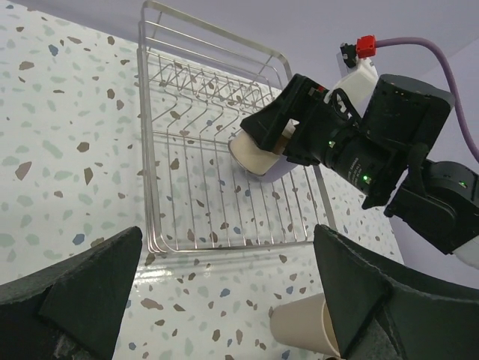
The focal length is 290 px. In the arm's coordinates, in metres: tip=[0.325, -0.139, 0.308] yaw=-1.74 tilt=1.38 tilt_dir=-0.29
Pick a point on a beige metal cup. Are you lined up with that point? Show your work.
Beige metal cup: at (300, 324)
Where the gripper would land if lowered vertically: (111, 297)
Offset right in the picture ≈ 0.245 m
Offset up in the picture ≈ -0.028 m
Picture right, in the arm's axes = (cos(yaw), sin(yaw)) = (cos(-1.74), sin(-1.74)) = (-0.168, -0.986)
Picture up, in the arm's axes = (-sin(yaw), cos(yaw)) = (0.986, -0.168)
Move = offset right × picture right + offset up × picture up = 0.245 × (-0.168, -0.986) + (-0.028) × (0.986, -0.168) = (-0.069, -0.237) m
Goal = tip + move = (0.325, -0.139) + (-0.069, -0.237) = (0.256, -0.376) m
Distance to move = √((-0.069)² + (-0.237)²) = 0.247 m
Lined up (within 0.02 m)? 0.247 ≥ 0.02, so no
